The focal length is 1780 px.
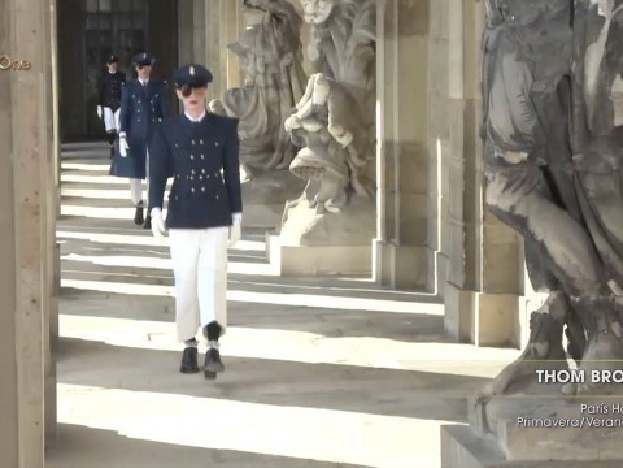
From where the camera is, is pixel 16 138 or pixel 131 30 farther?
pixel 131 30

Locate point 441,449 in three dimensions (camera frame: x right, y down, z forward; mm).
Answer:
(517, 851, 7052)

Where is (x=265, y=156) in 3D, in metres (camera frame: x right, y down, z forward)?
(-0.48, -0.80, 18.47)

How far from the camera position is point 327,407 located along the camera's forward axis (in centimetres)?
913

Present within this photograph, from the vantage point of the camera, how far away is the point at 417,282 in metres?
13.7

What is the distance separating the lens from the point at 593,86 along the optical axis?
6530 mm

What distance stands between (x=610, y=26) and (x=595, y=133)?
0.39 meters

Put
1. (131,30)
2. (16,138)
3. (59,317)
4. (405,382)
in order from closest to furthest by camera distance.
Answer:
(16,138) < (405,382) < (59,317) < (131,30)

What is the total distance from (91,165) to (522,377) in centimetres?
2277

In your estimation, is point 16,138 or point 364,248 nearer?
point 16,138

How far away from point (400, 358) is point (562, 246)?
13.4ft

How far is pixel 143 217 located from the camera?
19090 mm

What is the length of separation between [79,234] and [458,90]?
7969mm

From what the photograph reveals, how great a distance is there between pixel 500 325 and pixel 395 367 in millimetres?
953

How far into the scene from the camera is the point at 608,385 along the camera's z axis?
21.5ft

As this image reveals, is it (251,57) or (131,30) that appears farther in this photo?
(131,30)

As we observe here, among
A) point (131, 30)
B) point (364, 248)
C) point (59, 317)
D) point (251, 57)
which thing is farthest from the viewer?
point (131, 30)

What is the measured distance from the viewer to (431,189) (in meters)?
13.3

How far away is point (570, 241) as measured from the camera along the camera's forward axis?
6561 mm

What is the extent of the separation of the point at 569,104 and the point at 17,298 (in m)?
2.18

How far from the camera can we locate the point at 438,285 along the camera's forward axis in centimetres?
1292

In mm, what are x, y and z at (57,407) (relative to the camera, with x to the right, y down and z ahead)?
(-1297, 886, 9091)

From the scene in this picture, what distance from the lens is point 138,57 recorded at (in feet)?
54.7
